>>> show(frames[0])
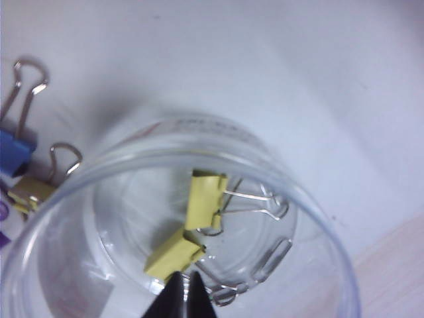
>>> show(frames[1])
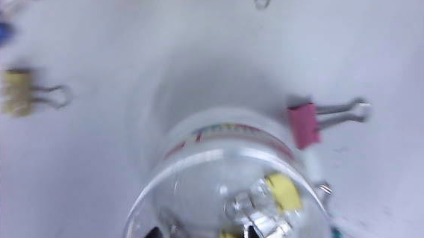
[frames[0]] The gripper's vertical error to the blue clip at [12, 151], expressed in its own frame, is 21 mm up.
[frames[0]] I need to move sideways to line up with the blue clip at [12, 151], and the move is 77 mm to the left.
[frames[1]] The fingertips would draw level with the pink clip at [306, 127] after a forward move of 106 mm.
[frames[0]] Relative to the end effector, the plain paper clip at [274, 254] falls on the right.
